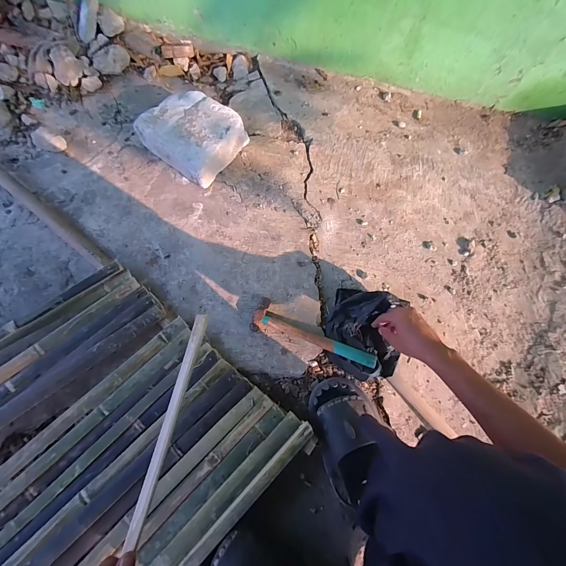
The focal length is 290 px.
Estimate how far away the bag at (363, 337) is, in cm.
64.6
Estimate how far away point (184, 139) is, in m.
0.708
